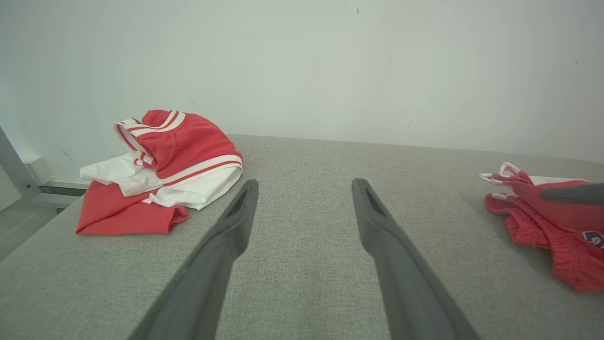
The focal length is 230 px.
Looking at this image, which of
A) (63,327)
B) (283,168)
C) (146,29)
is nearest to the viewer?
(63,327)

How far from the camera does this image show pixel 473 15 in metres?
0.488

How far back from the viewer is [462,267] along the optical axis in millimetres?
218

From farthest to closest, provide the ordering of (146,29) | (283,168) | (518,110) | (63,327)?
(518,110) → (146,29) → (283,168) → (63,327)

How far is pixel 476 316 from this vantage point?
18.3 cm

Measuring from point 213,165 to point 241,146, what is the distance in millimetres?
136

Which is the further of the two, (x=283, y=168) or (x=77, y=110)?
(x=77, y=110)

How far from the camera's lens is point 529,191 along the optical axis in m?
0.228

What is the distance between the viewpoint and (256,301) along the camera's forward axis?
188mm

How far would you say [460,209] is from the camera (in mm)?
282

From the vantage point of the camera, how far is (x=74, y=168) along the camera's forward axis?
730 mm

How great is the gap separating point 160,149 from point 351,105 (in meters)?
0.478

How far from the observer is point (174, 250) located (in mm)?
222

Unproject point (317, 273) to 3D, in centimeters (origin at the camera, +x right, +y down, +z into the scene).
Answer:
(1.4, 8.6, 20.8)

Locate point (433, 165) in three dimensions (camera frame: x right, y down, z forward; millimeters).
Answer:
(223, -24, 384)

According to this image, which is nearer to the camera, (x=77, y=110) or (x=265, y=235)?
(x=265, y=235)

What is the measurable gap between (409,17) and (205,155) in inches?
20.99

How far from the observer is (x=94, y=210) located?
25.0 cm

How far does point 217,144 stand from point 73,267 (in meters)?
0.192

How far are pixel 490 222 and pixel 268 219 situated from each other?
0.859ft

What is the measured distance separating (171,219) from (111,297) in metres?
0.082

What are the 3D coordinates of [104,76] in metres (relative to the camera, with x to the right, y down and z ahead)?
(-0.519, -0.271, 0.582)
